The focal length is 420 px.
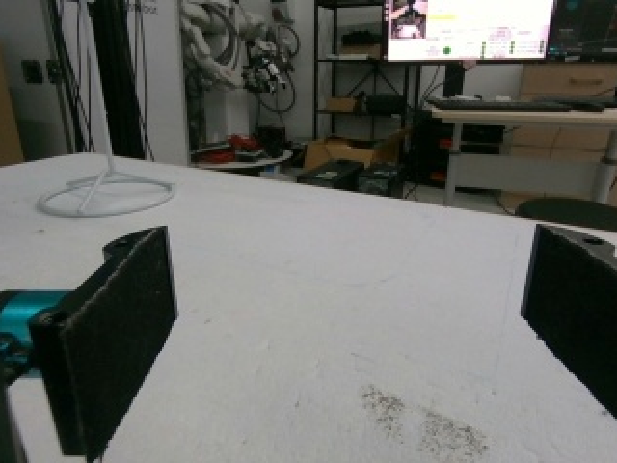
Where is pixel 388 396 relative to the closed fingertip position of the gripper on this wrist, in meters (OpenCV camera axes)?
(0.027, 0.065, 0.070)

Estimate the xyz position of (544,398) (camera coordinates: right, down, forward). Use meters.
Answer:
(0.102, 0.072, 0.182)

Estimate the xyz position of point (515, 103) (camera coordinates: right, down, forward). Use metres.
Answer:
(0.711, -0.441, 1.438)

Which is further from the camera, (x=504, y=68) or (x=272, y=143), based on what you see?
(x=272, y=143)

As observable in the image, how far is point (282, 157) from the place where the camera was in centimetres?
303.9

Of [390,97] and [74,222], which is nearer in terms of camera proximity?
[74,222]

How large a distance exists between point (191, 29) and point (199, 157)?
0.704 metres

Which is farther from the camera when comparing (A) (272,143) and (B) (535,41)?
(A) (272,143)

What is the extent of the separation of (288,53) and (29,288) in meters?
3.233

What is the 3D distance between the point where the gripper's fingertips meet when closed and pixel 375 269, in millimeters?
190

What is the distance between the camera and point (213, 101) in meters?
2.695

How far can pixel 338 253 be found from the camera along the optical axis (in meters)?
0.323

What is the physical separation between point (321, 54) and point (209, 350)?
326.2cm

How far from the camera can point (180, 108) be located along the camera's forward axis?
2013 millimetres

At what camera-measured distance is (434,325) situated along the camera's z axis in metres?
0.234

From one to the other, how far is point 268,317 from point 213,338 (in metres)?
0.035

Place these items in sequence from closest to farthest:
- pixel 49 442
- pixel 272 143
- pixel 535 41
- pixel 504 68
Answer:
pixel 49 442
pixel 535 41
pixel 504 68
pixel 272 143

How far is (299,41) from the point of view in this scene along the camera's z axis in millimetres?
3186

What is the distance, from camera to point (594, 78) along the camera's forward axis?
1997 mm

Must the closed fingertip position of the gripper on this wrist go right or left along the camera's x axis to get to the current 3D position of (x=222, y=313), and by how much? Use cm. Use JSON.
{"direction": "left", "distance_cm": 5.7}

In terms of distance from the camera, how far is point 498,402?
180 mm

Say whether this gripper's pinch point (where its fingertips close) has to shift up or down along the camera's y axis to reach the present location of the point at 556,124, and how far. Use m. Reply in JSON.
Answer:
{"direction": "up", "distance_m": 0.330}

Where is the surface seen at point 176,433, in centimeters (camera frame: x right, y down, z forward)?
(-5.2, 7.9, 16.3)

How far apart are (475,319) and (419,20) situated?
5.270 feet

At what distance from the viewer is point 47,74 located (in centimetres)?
159.9

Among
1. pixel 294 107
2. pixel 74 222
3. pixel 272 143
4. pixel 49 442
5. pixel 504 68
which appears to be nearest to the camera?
pixel 49 442

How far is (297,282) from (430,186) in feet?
8.892
